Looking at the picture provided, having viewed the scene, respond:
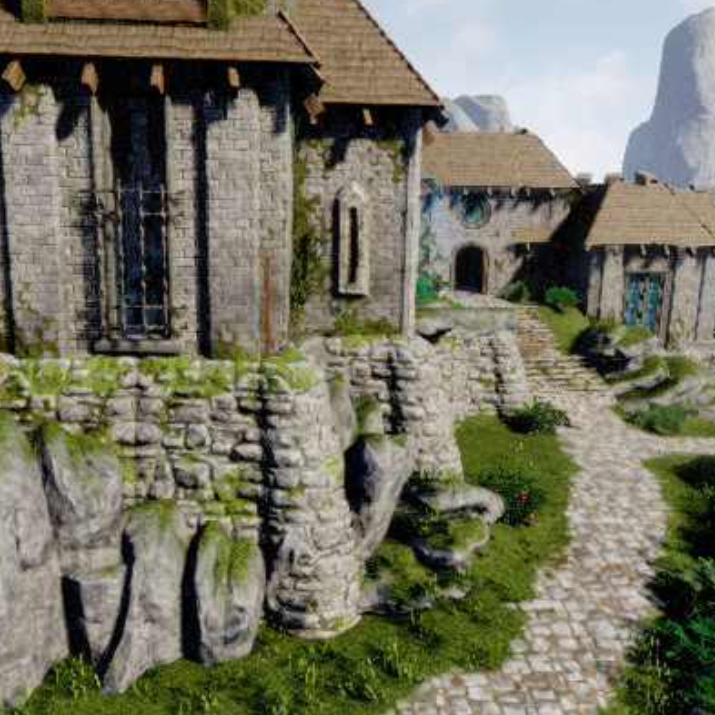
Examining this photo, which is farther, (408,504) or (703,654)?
(408,504)

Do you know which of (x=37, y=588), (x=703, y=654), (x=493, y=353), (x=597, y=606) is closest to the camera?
(x=37, y=588)

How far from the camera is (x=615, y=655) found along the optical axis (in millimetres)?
11169

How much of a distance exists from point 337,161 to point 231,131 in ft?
12.7

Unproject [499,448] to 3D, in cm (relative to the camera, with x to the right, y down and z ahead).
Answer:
(470, 300, 1973)

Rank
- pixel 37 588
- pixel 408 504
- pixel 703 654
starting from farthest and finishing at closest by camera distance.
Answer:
1. pixel 408 504
2. pixel 703 654
3. pixel 37 588

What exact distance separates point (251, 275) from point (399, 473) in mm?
5183

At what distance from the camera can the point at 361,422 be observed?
13.0 meters

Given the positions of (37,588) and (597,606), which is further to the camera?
(597,606)

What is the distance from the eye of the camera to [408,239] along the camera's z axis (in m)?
14.7

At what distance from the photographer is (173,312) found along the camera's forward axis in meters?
11.6

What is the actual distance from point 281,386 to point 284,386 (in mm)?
72

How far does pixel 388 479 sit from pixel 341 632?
3.05 metres

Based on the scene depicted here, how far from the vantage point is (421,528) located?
13.1 metres

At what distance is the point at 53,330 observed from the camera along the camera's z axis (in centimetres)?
1135

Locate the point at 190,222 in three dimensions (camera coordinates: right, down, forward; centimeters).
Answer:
(-334, -269, 1137)

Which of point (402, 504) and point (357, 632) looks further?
point (402, 504)

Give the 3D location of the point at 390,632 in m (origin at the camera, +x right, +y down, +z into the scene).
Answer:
(0.62, 5.34, 11.59)

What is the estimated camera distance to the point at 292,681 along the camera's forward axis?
10.3 meters

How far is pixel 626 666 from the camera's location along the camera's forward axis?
36.0ft

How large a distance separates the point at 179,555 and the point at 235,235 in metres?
6.21

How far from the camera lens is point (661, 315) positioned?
103ft

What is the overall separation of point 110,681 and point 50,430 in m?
4.52
